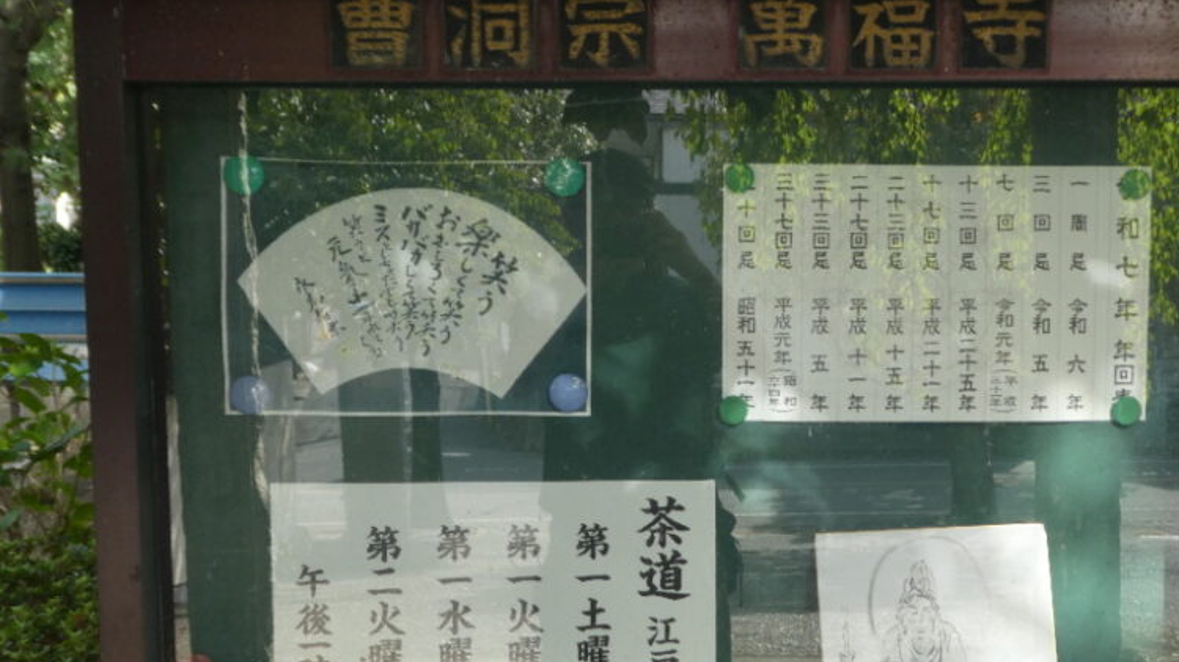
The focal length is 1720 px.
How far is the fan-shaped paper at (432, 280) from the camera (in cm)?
169.6
